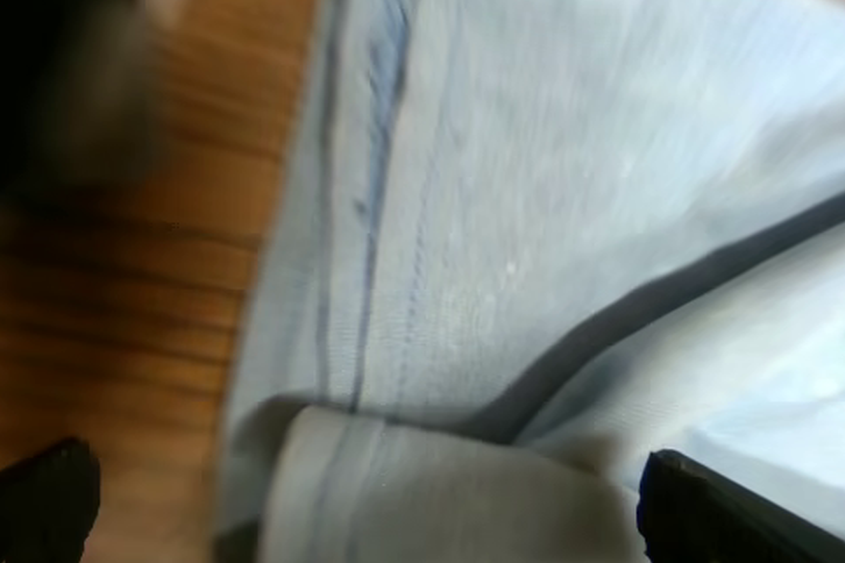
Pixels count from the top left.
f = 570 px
How far are the gripper fingertips from the cloth at column 598, row 260? Measure in centimetres. Roughly 7.4 centimetres
